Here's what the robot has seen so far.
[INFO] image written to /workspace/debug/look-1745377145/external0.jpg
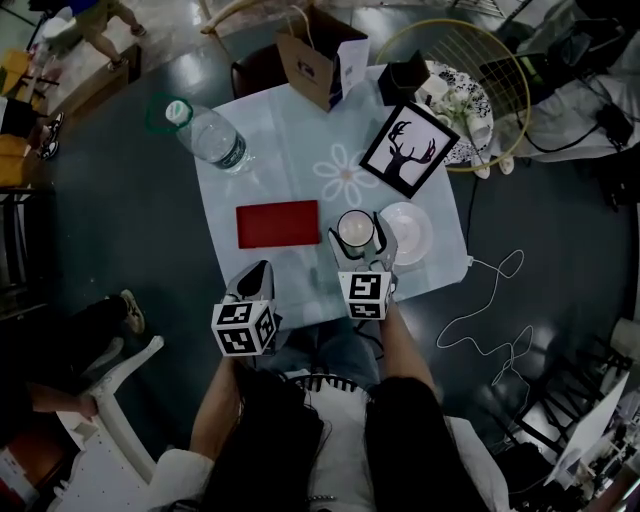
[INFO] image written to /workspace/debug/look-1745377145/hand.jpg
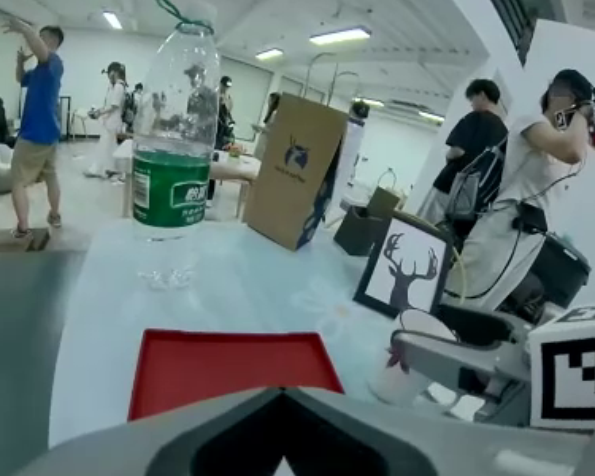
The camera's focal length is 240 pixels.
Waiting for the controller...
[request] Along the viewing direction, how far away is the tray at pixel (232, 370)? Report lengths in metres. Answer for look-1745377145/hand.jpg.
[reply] about 0.206 m
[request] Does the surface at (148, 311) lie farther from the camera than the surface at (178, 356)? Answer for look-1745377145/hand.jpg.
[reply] yes
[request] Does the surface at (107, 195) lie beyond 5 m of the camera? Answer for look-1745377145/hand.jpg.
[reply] no
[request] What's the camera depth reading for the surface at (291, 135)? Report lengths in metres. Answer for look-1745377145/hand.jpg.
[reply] about 0.411 m
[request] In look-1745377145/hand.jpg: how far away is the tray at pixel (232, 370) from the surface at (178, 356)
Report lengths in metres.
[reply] about 0.055 m
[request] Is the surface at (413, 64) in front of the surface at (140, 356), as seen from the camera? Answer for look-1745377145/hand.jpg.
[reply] no
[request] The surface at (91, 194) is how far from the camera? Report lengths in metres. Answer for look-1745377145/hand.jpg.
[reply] about 2.161 m
